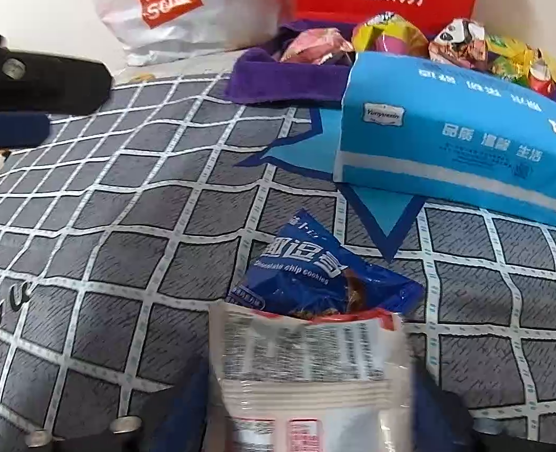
<question>Between the blue cookie bag at (327, 277) and the white snack packet at (308, 392), which is nearer the lens?</question>
<answer>the white snack packet</answer>
<question>For this image, is the camera closer to point (334, 379) or not, when compared with the grey checked bedspread at (90, 261)?</question>
<answer>yes</answer>
<question>How much greater is the camera distance to the blue tissue pack at (463, 135) than to point (309, 439), in mm?</question>
<answer>54 millimetres</answer>
<question>What's the range from the camera to point (253, 232), in mm?</question>
<answer>160 millimetres</answer>
<question>What is the Euclidean distance between the blue tissue pack at (463, 135) and point (434, 275), in mm?</question>
<answer>70 millimetres</answer>
